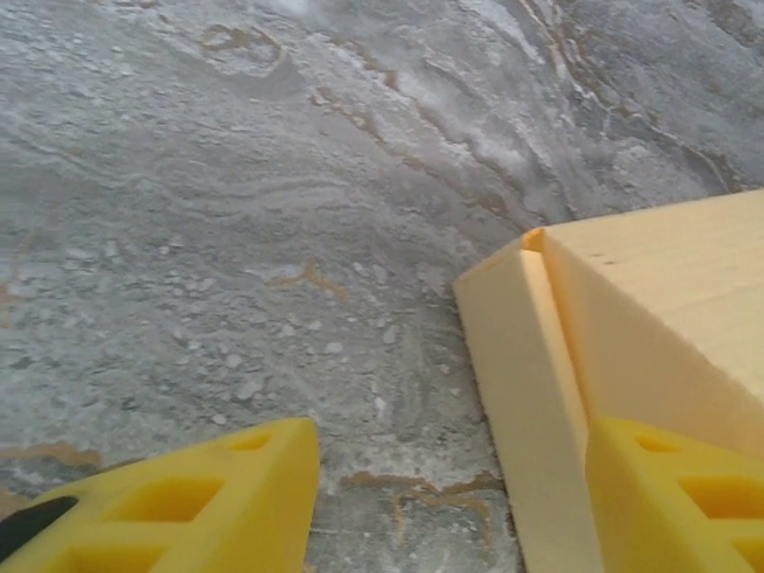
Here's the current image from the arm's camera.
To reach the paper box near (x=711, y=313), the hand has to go right.
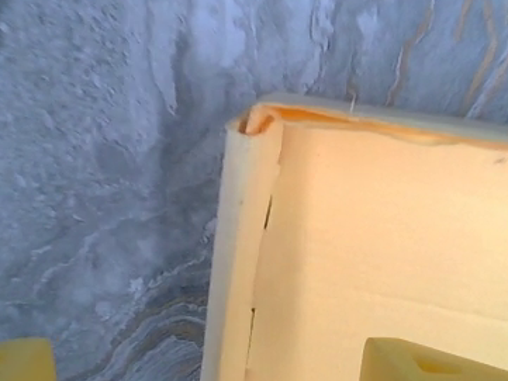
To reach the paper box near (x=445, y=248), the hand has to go right.
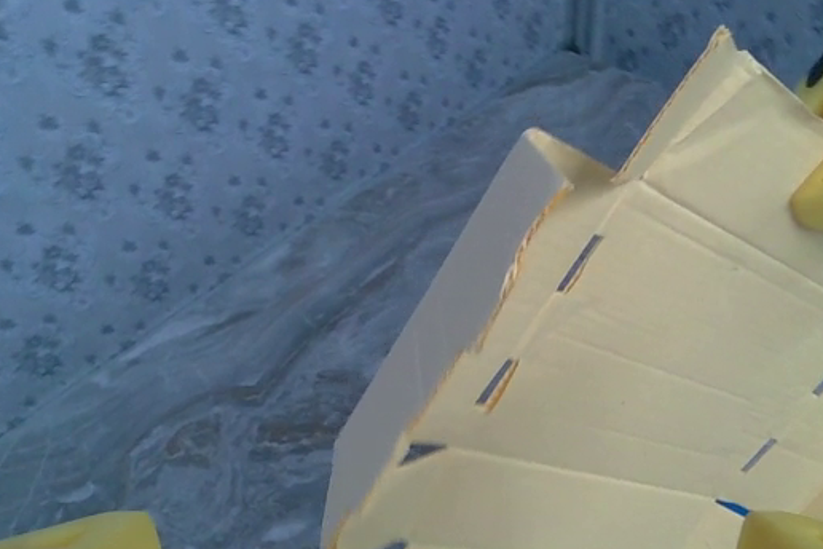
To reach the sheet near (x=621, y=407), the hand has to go right.
